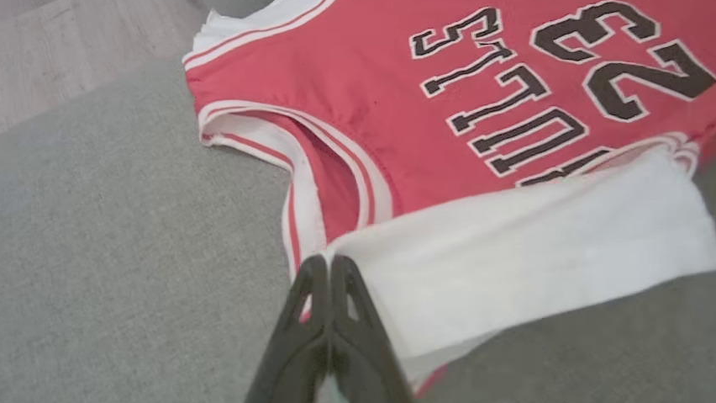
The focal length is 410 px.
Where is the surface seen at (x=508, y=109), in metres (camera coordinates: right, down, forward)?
(0.085, -0.052, 0.244)

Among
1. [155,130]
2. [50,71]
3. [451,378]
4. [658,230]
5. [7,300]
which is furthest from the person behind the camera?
[50,71]

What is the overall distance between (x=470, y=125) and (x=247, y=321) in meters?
0.162

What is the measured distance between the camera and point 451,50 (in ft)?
0.875

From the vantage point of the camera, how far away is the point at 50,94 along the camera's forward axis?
2.474 feet

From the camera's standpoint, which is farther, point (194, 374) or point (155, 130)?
point (155, 130)

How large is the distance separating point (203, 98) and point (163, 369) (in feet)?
0.538

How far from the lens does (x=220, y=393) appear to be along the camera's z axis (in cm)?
18.1

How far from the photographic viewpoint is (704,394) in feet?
0.602

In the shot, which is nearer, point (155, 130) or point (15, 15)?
point (155, 130)

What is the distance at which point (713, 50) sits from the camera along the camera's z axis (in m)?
0.262

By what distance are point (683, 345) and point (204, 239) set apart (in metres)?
0.240

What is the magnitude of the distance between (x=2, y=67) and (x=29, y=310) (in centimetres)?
86.8

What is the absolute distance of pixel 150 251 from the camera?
0.704 feet

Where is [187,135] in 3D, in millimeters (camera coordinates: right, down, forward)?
(-107, -42, 255)

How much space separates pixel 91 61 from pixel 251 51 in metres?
0.714

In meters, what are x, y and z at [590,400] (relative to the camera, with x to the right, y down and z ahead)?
(0.104, 0.089, 0.181)

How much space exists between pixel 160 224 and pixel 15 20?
0.981 m

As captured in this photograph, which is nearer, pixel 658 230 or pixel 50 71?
pixel 658 230

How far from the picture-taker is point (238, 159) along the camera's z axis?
0.792 feet

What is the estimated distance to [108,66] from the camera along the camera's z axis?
0.783 metres

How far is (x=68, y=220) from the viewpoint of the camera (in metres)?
0.228

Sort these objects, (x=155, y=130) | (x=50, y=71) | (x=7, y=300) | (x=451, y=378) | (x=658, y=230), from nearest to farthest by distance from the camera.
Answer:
(x=658, y=230)
(x=451, y=378)
(x=7, y=300)
(x=155, y=130)
(x=50, y=71)
